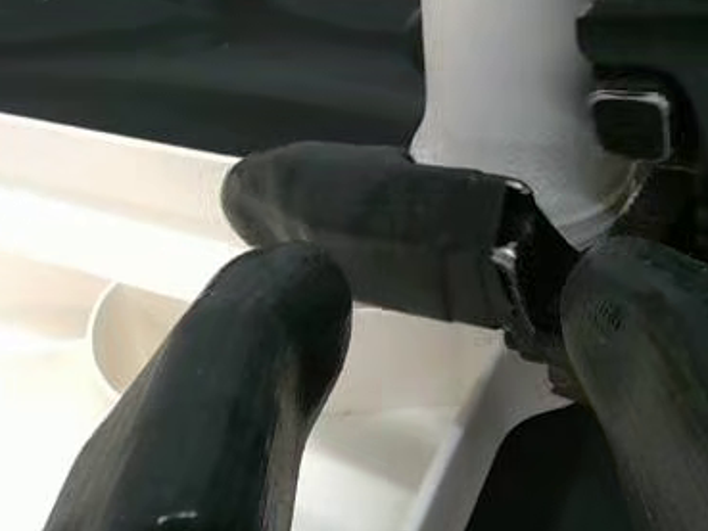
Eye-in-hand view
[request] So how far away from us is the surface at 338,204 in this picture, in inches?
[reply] The surface at 338,204 is at a depth of 4.9 in.
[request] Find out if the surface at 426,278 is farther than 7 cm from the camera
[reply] Yes
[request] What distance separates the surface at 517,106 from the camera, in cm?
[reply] In this image, the depth of the surface at 517,106 is roughly 12.9 cm.
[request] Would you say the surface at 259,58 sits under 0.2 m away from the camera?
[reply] No
